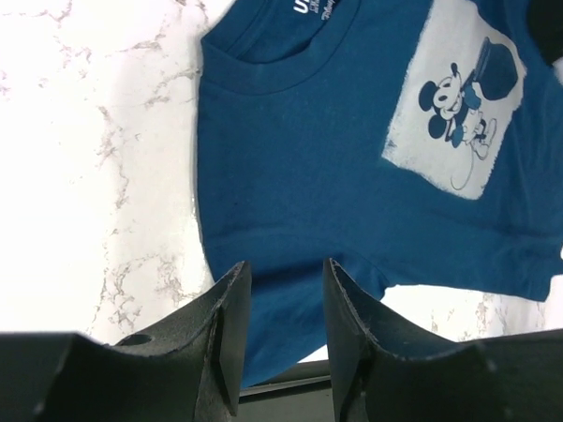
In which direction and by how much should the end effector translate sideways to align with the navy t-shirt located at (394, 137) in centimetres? 10.5 cm to the right
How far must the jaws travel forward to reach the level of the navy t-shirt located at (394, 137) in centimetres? 21.0 cm
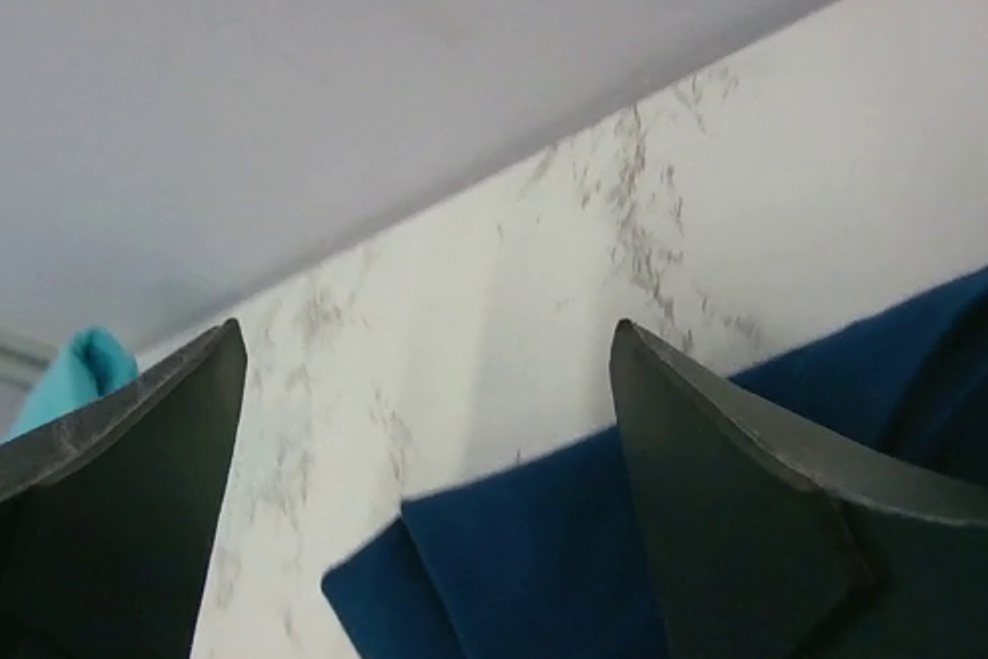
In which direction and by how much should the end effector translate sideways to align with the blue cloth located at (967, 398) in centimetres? 7.8 cm to the right
